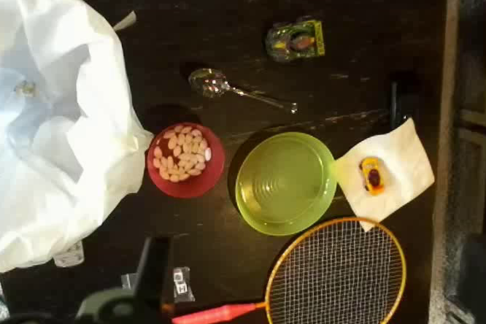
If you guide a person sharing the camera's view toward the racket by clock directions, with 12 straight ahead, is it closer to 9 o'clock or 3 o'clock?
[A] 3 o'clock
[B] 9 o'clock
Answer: [A]
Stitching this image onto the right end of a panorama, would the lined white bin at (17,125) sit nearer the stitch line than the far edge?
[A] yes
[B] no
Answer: [A]
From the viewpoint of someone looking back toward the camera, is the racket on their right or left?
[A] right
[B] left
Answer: [B]
